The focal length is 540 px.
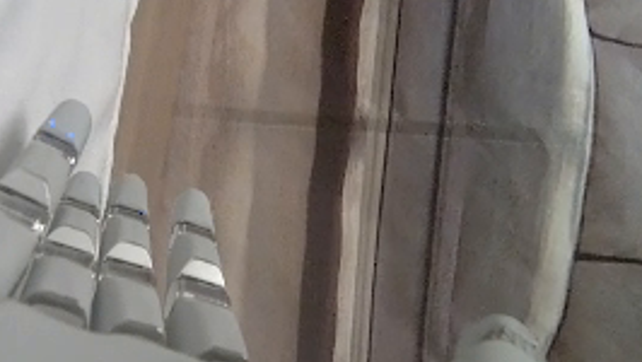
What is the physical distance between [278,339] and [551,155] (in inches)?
11.49

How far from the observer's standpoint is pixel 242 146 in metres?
0.544

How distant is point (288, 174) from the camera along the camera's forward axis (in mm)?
547

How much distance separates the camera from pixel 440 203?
559 millimetres

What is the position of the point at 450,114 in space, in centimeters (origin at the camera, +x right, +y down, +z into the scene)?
(11.3, -5.6, 55.9)

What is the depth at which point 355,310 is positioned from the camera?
54.4 centimetres

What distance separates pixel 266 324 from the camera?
0.529 m

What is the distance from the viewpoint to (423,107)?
1.833 ft

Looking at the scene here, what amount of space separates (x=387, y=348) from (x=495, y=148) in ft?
0.659

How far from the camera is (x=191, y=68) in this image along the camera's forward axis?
21.47 inches

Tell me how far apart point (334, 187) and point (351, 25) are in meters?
0.148

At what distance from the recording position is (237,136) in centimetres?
54.4

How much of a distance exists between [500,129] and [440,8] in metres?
0.119

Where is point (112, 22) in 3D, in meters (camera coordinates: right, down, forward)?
(-0.105, -0.074, 0.257)

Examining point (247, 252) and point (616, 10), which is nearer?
point (247, 252)

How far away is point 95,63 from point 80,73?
0.020 meters

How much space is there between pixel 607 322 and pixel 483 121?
0.199 meters

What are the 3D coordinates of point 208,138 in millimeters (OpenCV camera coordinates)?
(-116, -40, 540)

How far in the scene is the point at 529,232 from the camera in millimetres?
558
